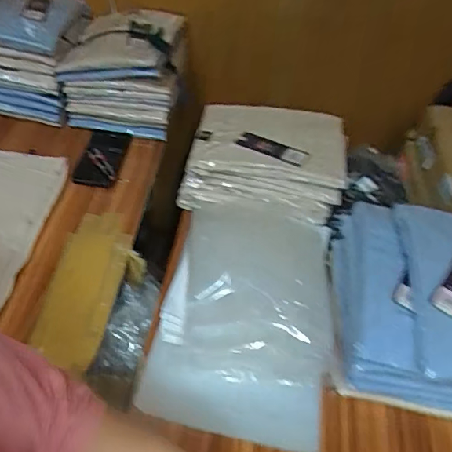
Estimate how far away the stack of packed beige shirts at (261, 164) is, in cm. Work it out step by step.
Edge pixels: (184, 166), (346, 166)
Real size ≈ 29.0 cm
Apparent size = 346 - 184 = 162 px
Focal length ≈ 450 px
Depth = focal length * real size / apparent size = 450 * 29.0 / 162 = 80.6 cm
